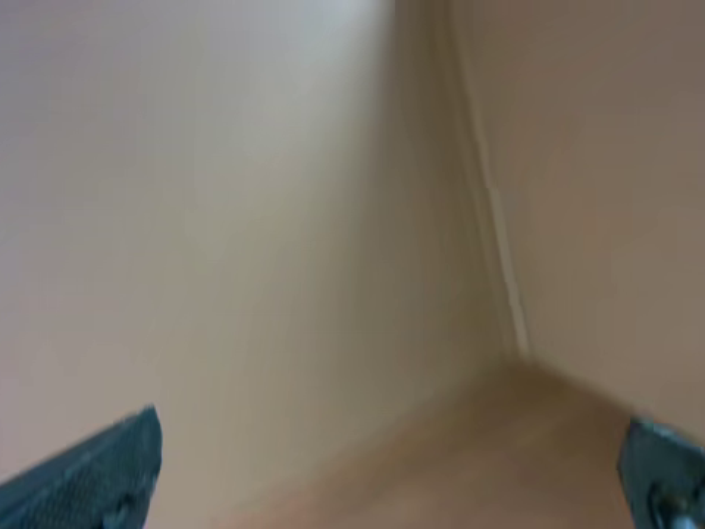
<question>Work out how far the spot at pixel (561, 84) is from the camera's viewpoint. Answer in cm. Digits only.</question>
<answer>57.4</answer>
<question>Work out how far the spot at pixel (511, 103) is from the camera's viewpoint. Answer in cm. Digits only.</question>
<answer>66.8</answer>
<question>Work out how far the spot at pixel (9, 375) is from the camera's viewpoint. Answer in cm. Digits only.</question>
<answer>60.4</answer>
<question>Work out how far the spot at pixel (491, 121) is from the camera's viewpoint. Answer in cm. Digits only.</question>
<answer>72.1</answer>
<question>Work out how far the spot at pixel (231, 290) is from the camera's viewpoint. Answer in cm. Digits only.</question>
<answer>68.0</answer>
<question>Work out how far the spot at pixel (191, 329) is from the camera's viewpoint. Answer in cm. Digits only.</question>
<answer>67.3</answer>
